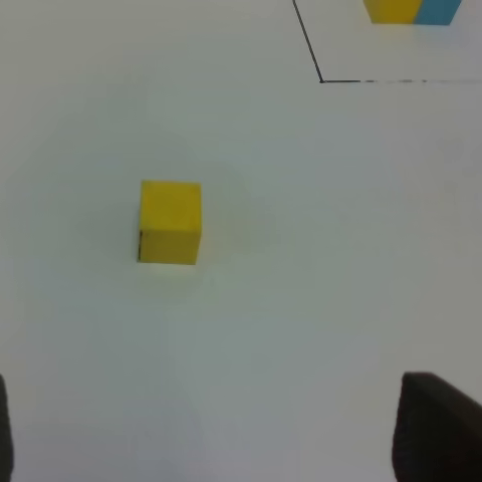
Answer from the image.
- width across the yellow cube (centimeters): 3.9
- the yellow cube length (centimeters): 5.5
